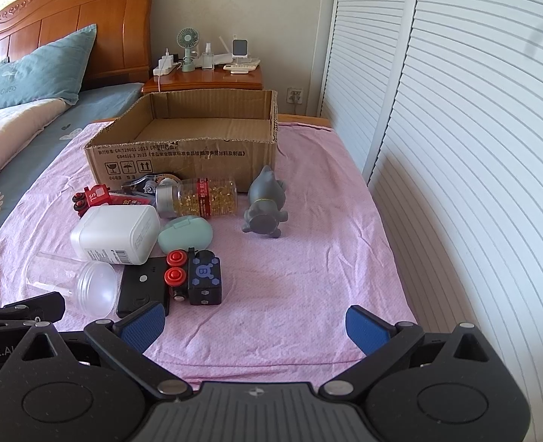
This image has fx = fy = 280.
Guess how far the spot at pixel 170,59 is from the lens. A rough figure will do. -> I'd say 102 cm.
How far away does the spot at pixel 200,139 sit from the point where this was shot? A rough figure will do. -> Depth: 31 cm.
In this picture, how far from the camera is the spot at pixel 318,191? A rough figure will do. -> It's about 39 cm away.
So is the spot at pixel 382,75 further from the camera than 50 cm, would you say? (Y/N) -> Y.
